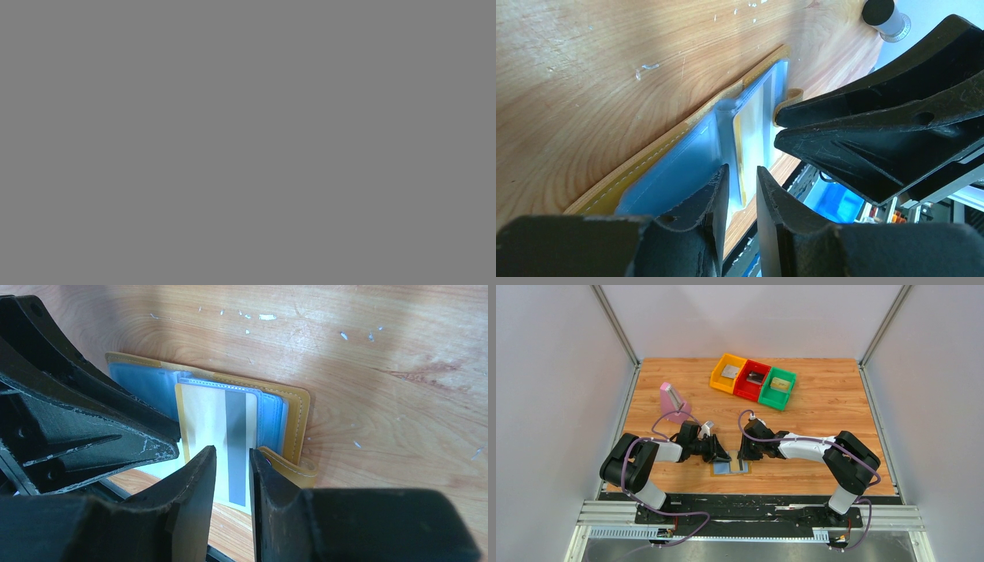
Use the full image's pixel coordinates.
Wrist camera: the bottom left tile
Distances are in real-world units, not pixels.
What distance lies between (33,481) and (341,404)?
170 mm

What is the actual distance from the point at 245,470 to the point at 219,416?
0.040 m

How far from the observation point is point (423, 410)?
0.105 metres

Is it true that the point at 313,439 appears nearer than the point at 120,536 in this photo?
No

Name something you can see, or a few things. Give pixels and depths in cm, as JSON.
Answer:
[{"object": "striped card", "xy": [198, 409], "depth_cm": 15.4}, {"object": "holder", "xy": [295, 409], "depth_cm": 13.2}]

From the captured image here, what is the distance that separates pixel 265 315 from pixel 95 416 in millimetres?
105

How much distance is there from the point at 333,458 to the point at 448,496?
0.174 ft

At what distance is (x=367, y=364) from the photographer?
0.109 meters

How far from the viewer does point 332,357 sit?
11.5cm

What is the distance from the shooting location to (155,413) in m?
0.165

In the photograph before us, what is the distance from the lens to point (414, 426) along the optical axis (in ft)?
0.360

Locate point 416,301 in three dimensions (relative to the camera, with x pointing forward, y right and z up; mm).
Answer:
(92, 66, 45)

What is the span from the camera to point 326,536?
30 mm

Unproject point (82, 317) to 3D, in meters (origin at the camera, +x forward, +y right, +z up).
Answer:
(0.194, -0.126, 0.083)

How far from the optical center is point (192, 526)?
83 mm

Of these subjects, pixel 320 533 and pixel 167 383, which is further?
pixel 167 383

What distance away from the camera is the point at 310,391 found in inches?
4.99

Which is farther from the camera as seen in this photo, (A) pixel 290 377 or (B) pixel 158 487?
(A) pixel 290 377
